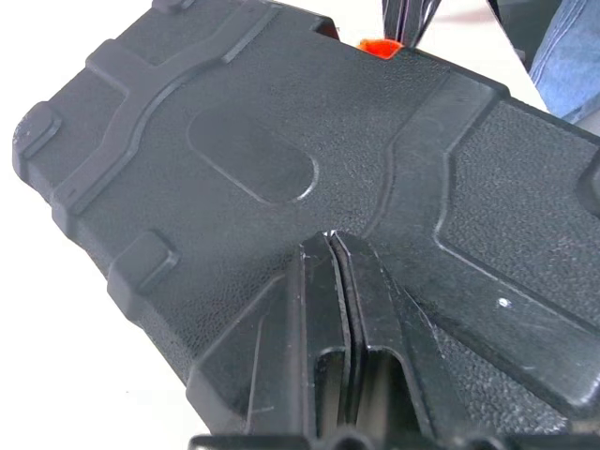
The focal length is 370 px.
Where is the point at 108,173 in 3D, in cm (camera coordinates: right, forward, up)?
(-7.8, 15.2, 2.2)

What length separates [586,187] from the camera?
0.341ft

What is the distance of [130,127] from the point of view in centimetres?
16.2

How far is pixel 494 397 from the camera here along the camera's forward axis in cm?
8.3

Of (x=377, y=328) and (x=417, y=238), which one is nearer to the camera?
(x=377, y=328)

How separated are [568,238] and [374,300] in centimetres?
6.7

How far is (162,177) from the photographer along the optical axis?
0.14 metres

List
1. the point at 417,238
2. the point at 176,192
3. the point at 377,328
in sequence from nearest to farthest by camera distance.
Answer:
the point at 377,328 < the point at 417,238 < the point at 176,192

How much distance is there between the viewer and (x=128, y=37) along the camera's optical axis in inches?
7.74

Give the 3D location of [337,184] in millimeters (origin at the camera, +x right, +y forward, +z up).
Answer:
(12, 122, 14)

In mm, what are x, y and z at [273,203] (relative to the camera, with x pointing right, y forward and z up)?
(-9, 123, 8)

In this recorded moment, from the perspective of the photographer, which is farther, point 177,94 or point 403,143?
point 177,94

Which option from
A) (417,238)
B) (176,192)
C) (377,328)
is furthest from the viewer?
(176,192)

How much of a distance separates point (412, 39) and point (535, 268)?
0.11 meters

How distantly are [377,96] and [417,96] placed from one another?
0.046 ft

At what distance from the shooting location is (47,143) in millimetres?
177

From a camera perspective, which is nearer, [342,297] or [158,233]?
[342,297]

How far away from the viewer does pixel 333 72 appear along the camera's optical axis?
0.470 feet

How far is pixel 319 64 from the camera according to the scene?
0.15m

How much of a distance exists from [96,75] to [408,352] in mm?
206

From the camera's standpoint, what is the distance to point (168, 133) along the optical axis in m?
0.15

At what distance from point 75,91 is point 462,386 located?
0.705 feet

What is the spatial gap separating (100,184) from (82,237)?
0.02m
